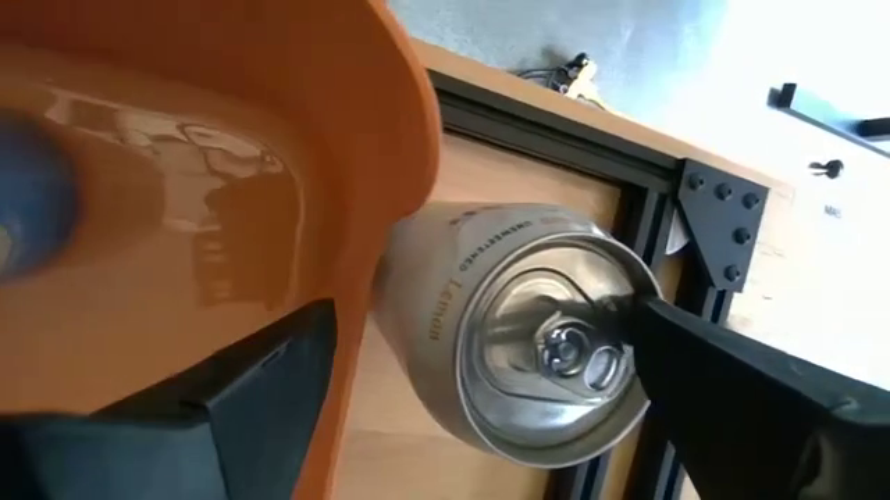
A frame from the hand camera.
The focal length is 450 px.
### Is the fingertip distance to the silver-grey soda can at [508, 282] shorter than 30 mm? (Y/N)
Y.

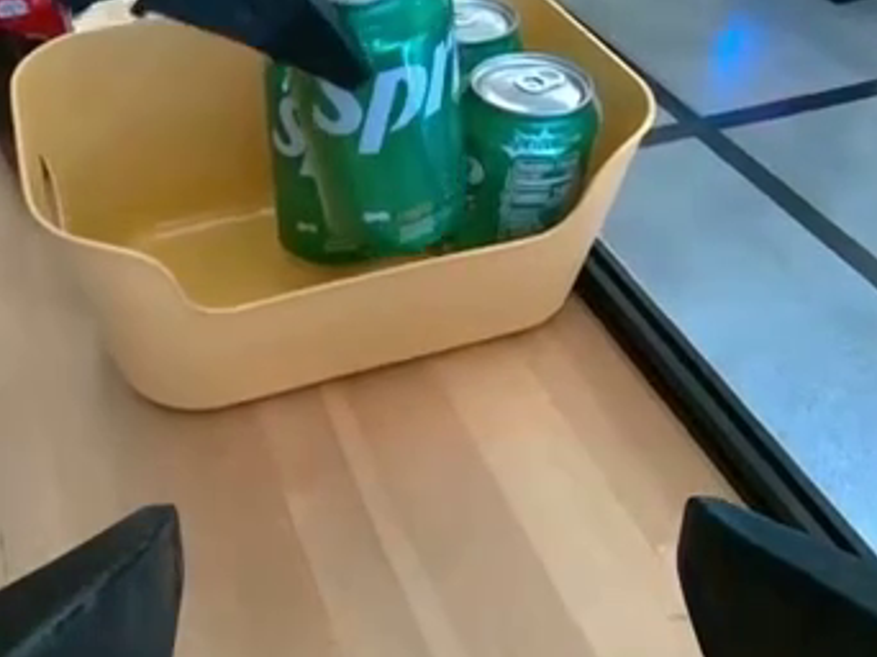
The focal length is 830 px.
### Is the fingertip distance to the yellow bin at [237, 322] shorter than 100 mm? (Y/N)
N.

